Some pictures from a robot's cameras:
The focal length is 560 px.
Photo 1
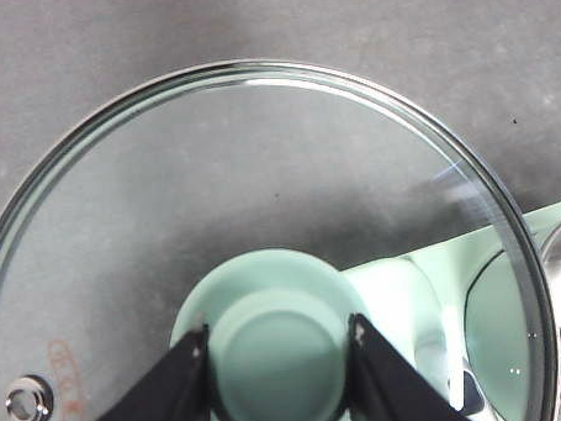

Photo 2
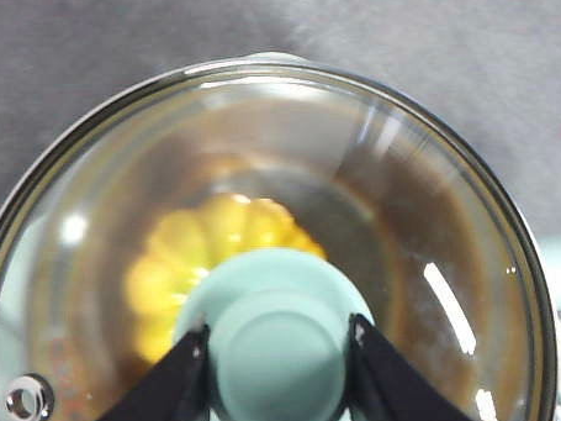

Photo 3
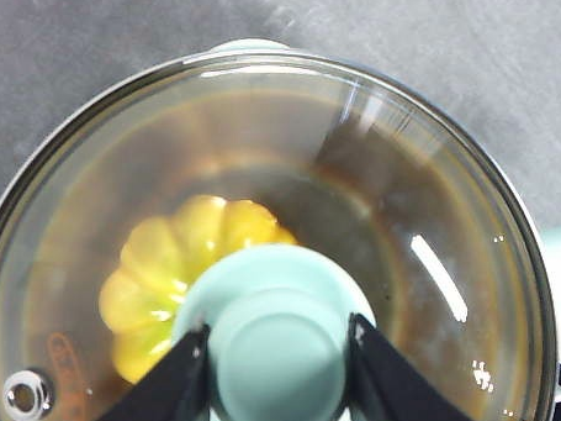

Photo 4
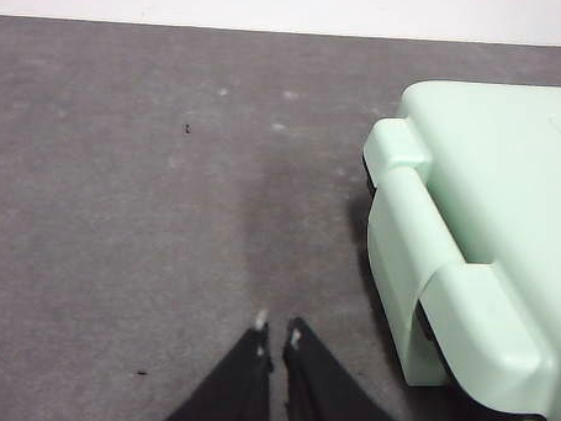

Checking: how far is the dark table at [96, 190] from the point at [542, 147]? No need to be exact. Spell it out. Twenty-seven centimetres.
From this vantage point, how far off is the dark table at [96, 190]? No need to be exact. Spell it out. Thirty-seven centimetres.
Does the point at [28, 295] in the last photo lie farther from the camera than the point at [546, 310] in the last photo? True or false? True.
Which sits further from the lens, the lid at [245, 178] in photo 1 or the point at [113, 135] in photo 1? The lid at [245, 178] in photo 1.
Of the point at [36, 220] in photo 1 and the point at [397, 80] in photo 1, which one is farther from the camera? The point at [397, 80] in photo 1.
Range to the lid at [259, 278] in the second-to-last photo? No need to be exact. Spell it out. Twelve centimetres.
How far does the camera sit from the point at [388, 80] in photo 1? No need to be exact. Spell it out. Fifty centimetres.
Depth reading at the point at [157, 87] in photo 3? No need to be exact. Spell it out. Fifteen centimetres.
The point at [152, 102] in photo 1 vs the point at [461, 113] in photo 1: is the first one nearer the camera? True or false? True.
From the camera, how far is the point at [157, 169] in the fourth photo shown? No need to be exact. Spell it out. Forty centimetres.
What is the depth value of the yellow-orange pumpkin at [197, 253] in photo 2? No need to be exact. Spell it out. Seventeen centimetres.
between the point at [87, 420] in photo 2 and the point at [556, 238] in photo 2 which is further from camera The point at [556, 238] in photo 2.
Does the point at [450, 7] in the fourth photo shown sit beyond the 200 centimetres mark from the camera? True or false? False.
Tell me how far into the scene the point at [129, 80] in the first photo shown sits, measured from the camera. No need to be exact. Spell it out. Forty-nine centimetres.
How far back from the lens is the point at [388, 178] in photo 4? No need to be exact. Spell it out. Twenty-eight centimetres.
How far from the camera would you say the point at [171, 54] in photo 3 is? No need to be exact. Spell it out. Thirty centimetres.
